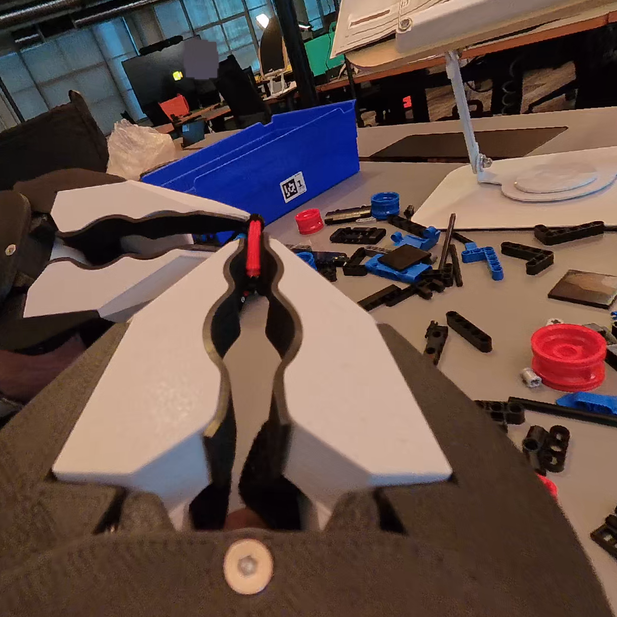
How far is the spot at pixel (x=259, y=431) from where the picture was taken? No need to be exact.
10 inches
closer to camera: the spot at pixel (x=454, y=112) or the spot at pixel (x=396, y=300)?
The spot at pixel (x=396, y=300)
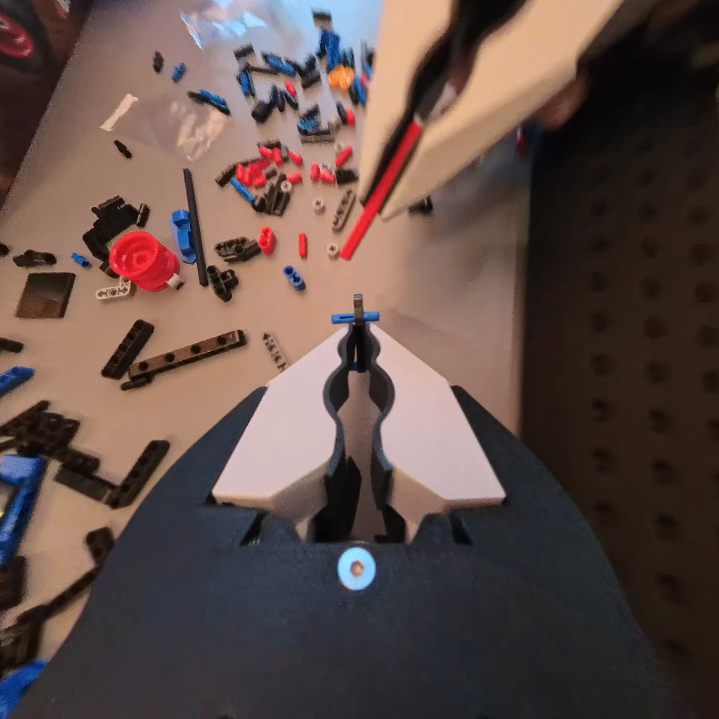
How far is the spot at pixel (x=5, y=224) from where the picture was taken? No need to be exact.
9 inches
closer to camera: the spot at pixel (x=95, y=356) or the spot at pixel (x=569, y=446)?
The spot at pixel (x=569, y=446)
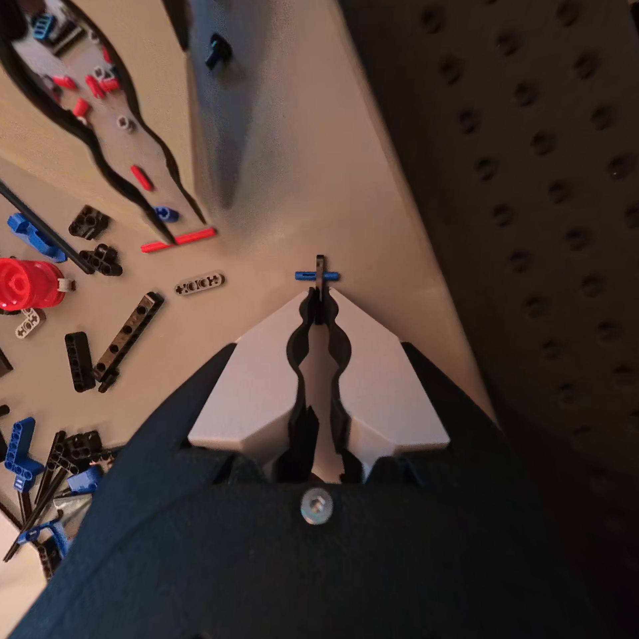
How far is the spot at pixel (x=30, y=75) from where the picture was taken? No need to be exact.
3 inches
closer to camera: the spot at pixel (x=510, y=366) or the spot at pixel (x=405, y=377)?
The spot at pixel (x=405, y=377)
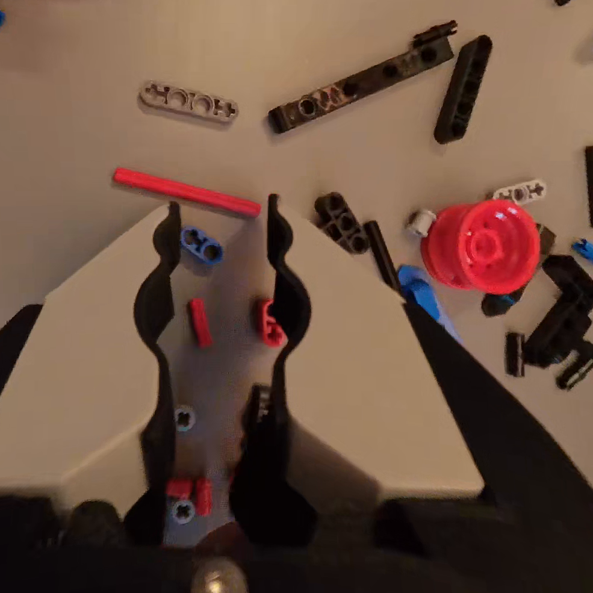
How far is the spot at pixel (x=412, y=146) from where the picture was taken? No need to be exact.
7 inches
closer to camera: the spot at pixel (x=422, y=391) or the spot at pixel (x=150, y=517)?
The spot at pixel (x=422, y=391)
